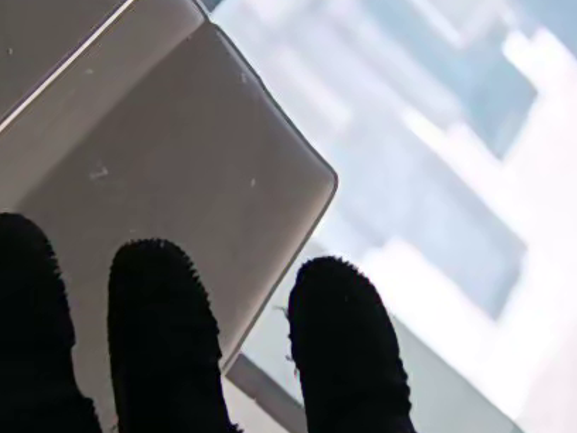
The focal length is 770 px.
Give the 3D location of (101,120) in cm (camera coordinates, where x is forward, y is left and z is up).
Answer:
(53.3, 13.1, 6.7)

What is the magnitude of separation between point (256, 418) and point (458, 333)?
222mm

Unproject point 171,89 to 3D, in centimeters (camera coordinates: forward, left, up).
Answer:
(56.9, 8.7, 9.4)

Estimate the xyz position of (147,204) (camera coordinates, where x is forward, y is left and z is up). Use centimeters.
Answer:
(54.3, 10.0, 0.9)

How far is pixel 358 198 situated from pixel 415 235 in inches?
2.61

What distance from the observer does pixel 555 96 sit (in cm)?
80.2

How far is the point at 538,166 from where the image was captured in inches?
30.52

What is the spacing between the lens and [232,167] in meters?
0.59

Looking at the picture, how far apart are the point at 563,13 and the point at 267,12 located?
37.1 centimetres

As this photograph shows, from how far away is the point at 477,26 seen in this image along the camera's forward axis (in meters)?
0.76

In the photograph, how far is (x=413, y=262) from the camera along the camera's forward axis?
0.67 meters

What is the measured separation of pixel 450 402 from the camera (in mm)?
675

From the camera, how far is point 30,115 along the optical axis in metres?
0.51

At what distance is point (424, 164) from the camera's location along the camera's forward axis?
0.70 meters

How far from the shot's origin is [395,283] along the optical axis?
66.0cm
